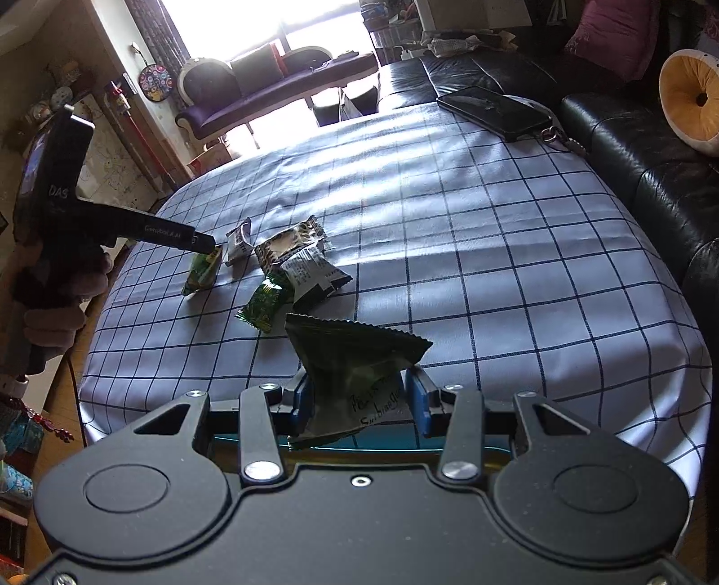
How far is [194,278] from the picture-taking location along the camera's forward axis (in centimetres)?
31.8

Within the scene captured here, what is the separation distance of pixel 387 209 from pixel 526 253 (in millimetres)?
140

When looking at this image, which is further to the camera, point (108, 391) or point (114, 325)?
point (114, 325)

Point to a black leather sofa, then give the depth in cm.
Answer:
(629, 149), 62.6 cm

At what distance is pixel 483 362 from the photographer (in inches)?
7.92

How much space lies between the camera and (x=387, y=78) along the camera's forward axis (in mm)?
1541

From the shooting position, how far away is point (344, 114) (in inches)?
32.51

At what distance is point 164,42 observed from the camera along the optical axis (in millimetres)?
1910

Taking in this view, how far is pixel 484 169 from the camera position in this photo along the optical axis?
0.31 m

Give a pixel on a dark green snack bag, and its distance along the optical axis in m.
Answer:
(354, 355), 0.126 m

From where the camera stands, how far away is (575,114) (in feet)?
2.80

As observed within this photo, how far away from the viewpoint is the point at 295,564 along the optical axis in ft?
0.11

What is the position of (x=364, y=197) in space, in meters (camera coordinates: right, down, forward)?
(0.001, -0.100, 0.341)

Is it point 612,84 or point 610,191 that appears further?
point 612,84

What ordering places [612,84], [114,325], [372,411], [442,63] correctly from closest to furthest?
1. [372,411]
2. [114,325]
3. [612,84]
4. [442,63]

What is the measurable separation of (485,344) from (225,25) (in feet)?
11.01

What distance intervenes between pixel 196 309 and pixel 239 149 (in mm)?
2932

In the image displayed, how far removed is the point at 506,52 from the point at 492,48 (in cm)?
12.3

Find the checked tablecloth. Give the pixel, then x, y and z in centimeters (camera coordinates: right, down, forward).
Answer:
(494, 251), at (10.3, -3.3, 24.9)

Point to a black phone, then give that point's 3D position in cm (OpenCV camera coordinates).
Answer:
(494, 110), at (16.8, -23.4, 36.1)

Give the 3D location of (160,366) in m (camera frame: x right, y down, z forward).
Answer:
(-0.202, 0.073, 0.285)
